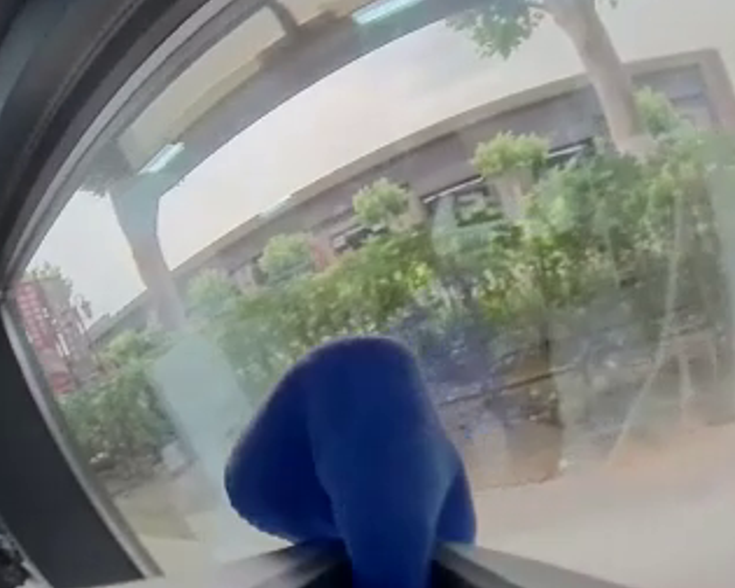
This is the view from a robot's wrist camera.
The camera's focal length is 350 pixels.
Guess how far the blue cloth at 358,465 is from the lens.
8.9 centimeters
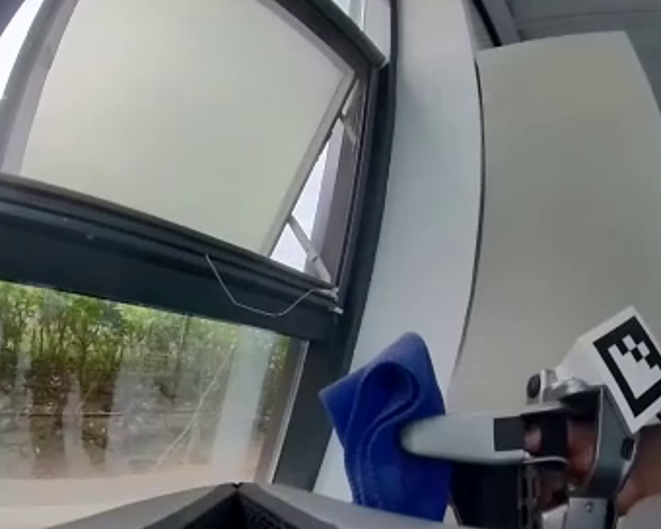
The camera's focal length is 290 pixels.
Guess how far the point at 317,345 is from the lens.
76.3 centimeters
